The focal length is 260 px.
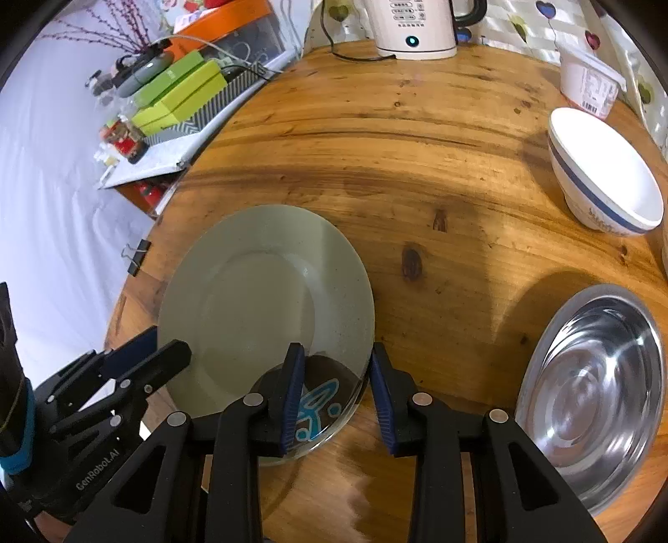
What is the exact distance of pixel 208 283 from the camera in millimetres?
164

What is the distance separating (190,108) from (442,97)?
1.470 ft

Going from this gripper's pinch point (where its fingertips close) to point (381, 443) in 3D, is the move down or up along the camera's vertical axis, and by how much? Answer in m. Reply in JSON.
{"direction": "down", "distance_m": 0.053}

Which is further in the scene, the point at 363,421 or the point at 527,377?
the point at 363,421

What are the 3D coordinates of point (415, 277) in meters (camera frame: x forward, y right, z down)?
(0.153, 0.051, -0.004)

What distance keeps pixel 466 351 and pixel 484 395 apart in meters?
0.029

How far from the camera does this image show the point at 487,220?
0.151 meters

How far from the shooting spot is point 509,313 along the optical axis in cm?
12.6

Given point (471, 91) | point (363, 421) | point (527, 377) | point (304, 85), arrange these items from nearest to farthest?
point (527, 377) < point (363, 421) < point (471, 91) < point (304, 85)

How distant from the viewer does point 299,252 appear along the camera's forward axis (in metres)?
0.145

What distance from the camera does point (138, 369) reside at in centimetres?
10.5

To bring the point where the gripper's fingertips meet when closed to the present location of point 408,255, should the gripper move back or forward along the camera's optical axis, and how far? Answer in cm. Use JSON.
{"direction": "forward", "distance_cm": 3.0}

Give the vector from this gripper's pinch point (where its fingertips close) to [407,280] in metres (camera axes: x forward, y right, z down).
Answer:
(0.025, 0.044, -0.039)

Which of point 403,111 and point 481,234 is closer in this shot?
point 481,234

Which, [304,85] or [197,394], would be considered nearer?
[197,394]

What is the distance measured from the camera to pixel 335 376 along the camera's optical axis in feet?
0.381

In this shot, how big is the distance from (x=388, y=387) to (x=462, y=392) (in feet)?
0.218

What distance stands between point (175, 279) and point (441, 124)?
0.883ft

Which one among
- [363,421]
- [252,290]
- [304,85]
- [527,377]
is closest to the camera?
[527,377]

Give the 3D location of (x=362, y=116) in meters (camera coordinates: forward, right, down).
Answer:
(0.233, 0.031, -0.180)

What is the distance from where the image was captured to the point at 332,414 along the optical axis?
106 mm

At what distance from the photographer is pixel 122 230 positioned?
79.6 centimetres

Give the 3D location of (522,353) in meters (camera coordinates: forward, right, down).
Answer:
(0.115, 0.109, 0.040)

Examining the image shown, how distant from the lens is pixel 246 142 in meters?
0.280

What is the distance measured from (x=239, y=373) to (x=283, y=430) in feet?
0.279

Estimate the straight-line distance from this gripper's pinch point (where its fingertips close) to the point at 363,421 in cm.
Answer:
4.4

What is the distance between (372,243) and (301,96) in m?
0.280
